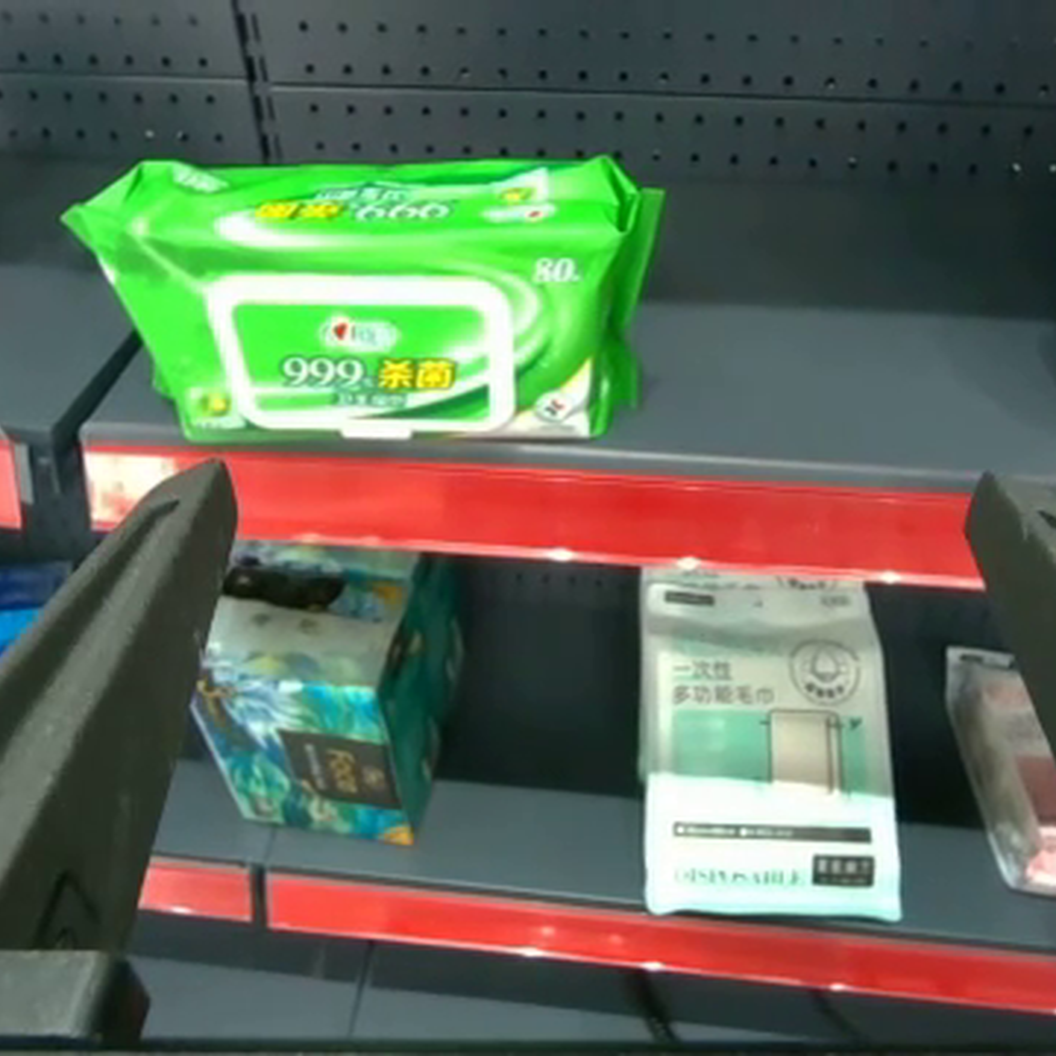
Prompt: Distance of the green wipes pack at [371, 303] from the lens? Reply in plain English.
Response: The estimated depth of the green wipes pack at [371, 303] from the camera is 0.348 meters.

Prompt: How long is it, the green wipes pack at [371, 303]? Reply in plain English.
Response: Physically, the green wipes pack at [371, 303] is about 0.195 meters in length.

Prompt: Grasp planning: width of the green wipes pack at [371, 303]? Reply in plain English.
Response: The green wipes pack at [371, 303] has a width of 0.103 meters.

